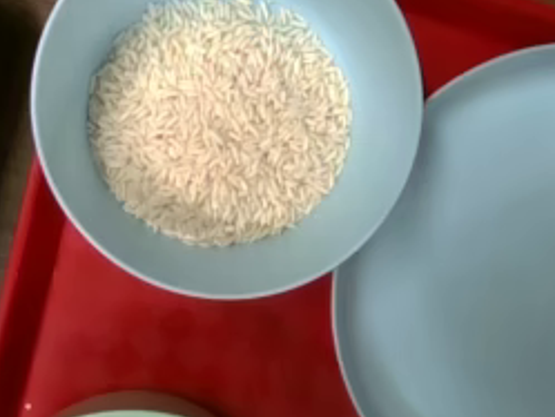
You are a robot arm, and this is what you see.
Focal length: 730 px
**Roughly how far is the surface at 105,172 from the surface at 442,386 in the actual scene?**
6.2 inches.

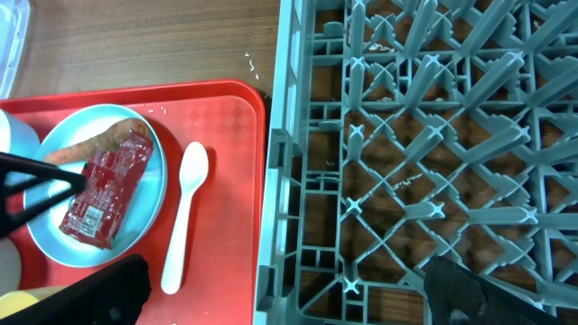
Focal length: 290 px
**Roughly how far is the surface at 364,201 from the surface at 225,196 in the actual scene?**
5.7 inches.

